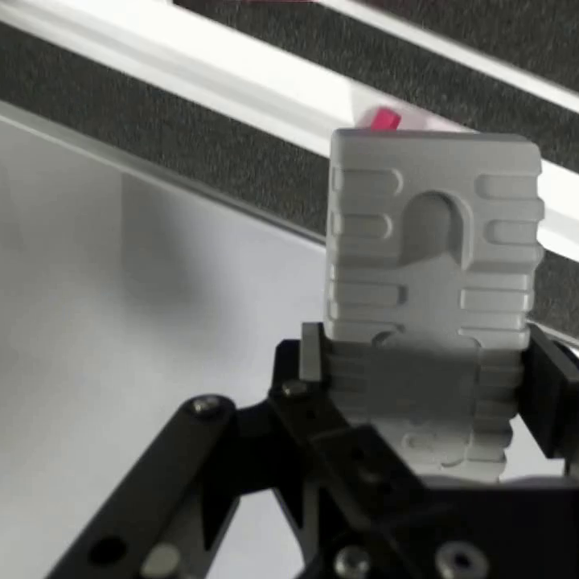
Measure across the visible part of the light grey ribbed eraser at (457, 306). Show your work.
Actual span ~ 5.5 cm
Endpoints: (326, 301), (530, 309)
Span in pixels = sqrt((530 - 326)**2 + (309 - 301)**2) = 204 px
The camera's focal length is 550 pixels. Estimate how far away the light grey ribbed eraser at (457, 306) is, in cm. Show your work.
Distance = focal length * actual span / span in pixels = 550 * 5.5 / 204 = 14.8 cm
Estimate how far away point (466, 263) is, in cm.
14.5
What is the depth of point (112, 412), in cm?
40.9
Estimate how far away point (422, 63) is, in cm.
128.2
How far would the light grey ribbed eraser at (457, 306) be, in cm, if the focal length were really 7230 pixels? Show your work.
Distance = focal length * actual span / span in pixels = 7230 * 5.5 / 204 = 194.9 cm
